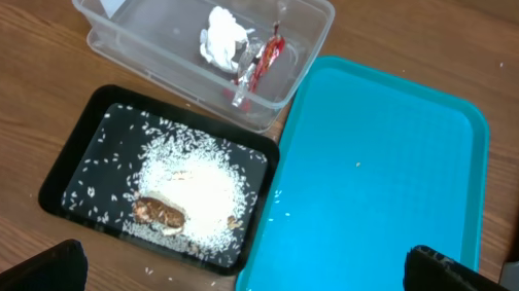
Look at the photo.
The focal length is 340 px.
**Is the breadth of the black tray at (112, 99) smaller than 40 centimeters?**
yep

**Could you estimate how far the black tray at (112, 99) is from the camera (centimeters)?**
48.3 centimeters

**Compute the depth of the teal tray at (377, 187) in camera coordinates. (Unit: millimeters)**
482 millimeters

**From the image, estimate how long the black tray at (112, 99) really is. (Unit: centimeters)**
28.0 centimeters

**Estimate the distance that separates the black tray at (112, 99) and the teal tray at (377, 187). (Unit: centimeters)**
40.3 centimeters

